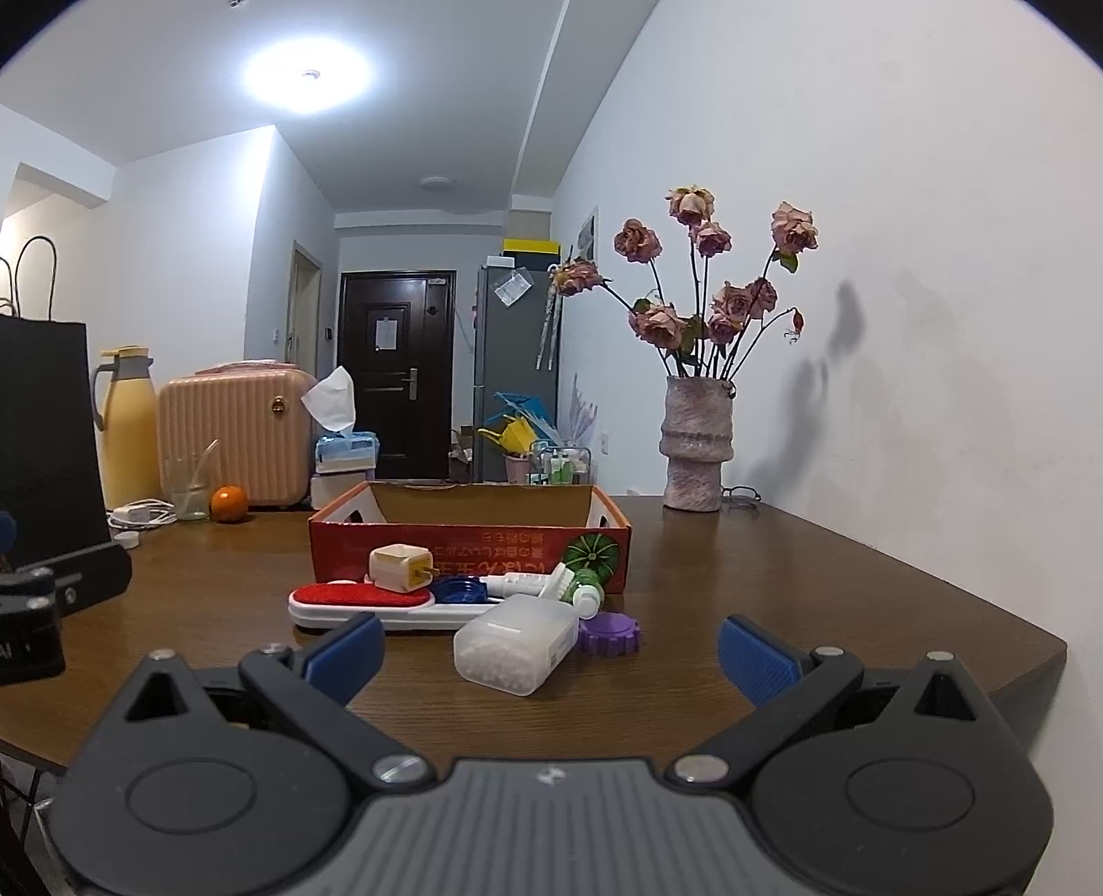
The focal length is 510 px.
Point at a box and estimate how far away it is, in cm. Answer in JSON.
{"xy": [476, 530], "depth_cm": 48.1}
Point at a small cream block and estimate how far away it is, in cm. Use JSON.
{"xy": [396, 567], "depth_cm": 41.1}
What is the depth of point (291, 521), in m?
0.714
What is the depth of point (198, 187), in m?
2.206
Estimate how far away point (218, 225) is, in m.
2.305
